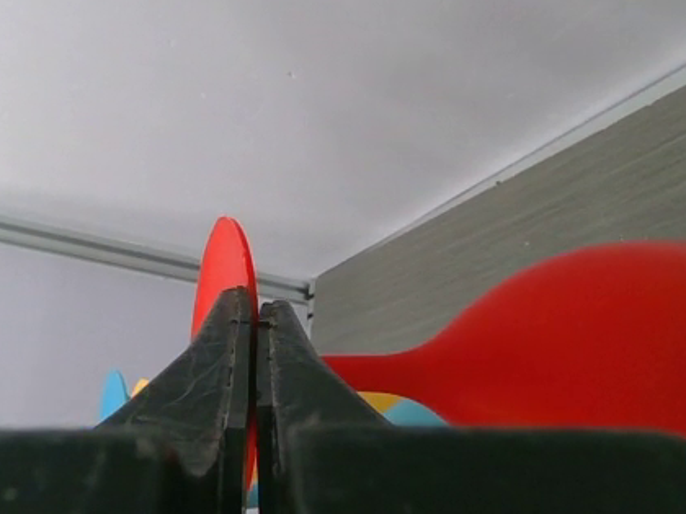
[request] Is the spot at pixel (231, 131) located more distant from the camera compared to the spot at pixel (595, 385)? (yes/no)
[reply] Yes.
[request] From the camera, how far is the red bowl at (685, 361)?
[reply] Around 176 mm.
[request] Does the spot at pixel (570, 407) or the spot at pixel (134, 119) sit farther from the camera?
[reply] I think the spot at pixel (134, 119).
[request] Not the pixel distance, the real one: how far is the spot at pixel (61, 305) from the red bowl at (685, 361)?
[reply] About 866 mm.
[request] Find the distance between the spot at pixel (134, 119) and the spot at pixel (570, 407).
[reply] Approximately 570 mm.
